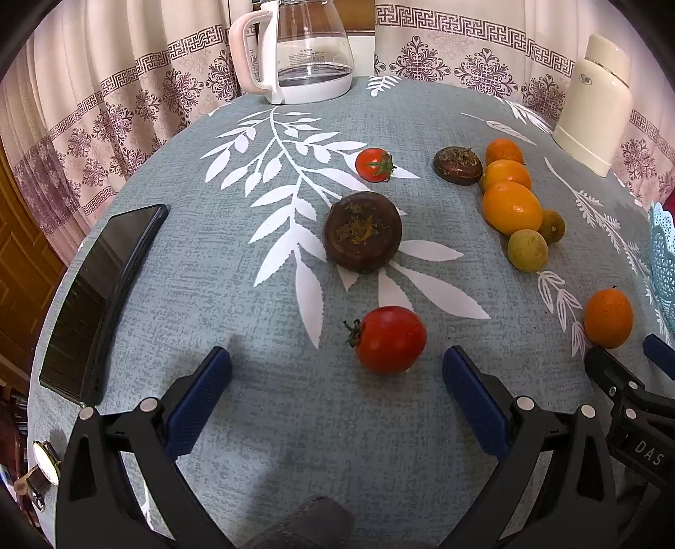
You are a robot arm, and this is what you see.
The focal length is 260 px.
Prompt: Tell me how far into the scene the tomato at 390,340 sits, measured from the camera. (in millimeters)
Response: Depth: 92mm.

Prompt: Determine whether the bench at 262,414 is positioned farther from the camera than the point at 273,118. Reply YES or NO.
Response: NO

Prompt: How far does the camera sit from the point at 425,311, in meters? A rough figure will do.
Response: 0.12m.

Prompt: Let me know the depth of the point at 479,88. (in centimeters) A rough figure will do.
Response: That's 39cm.

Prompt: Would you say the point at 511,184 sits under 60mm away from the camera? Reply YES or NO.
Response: NO

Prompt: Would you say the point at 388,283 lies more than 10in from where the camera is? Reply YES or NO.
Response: NO

